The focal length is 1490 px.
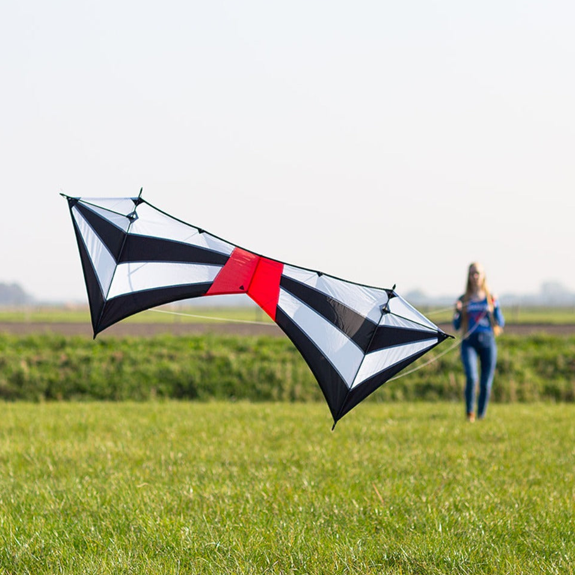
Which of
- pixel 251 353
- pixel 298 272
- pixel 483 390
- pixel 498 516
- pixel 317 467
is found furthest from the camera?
pixel 251 353

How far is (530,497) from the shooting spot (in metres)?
13.9

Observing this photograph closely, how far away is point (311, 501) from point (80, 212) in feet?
12.5

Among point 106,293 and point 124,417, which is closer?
point 106,293

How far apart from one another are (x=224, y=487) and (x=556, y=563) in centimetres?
475

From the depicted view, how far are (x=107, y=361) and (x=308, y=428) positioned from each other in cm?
1692

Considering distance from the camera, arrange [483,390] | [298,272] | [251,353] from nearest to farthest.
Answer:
[298,272] → [483,390] → [251,353]

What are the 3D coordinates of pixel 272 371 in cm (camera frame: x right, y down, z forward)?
(-36, 206, 3657)

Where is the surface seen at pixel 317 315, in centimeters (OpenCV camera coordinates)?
(21, 20, 1067)

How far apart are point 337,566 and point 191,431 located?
1178 centimetres

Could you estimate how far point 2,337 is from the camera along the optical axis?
4617 centimetres

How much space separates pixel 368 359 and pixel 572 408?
19.3 metres

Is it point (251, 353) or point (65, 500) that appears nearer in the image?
point (65, 500)

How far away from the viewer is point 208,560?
10324 millimetres

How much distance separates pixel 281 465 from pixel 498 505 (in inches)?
159

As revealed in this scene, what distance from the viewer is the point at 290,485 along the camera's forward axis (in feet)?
47.5

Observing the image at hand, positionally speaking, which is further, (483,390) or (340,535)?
(483,390)

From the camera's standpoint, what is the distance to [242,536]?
11328 mm

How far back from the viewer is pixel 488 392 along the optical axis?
24697 millimetres

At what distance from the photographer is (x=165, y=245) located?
426 inches

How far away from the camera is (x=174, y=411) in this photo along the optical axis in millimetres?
26721

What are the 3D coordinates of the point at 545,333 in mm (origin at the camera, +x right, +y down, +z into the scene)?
(8483, 1515, 48869)

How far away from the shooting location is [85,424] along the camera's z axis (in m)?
22.8
